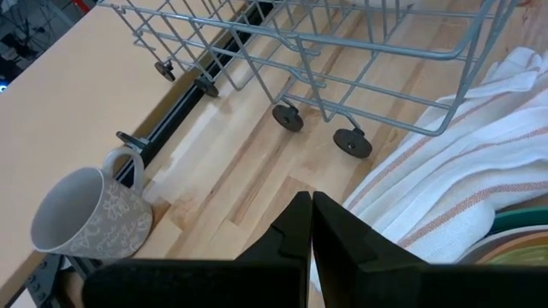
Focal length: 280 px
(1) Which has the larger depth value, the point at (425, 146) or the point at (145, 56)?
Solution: the point at (145, 56)
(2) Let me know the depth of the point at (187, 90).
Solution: approx. 48.8 cm
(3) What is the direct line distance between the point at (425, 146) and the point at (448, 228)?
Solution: approx. 9.6 cm
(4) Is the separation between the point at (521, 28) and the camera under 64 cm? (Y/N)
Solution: Y
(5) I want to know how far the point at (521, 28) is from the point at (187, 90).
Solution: approx. 47.8 cm
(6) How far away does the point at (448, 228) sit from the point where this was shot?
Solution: approx. 20.1 cm
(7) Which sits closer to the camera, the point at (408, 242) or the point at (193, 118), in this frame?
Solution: the point at (408, 242)
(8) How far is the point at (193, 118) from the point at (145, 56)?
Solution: approx. 30.0 cm
